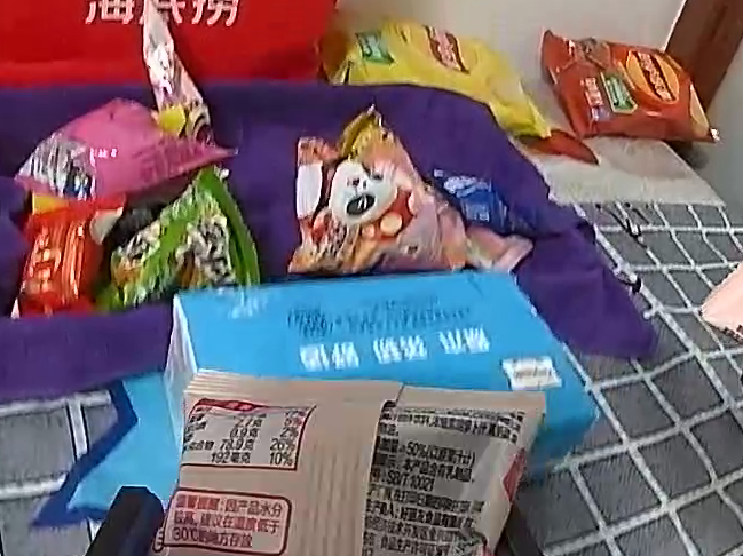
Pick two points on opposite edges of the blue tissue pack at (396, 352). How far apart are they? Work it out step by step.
True span ~ 16.7 cm
Opposite edges: (174, 316), (584, 383)
Span in pixels = sqrt((584 - 174)**2 + (383 - 316)**2) = 415 px
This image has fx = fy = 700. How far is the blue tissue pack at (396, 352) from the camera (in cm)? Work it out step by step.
Depth = focal length * true span / span in pixels = 700 * 16.7 / 415 = 28.2 cm
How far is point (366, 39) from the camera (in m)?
0.502
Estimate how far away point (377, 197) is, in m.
0.346
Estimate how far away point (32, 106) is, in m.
0.395
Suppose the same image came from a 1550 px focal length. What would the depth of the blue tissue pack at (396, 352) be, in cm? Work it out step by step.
Depth = focal length * true span / span in pixels = 1550 * 16.7 / 415 = 62.4 cm
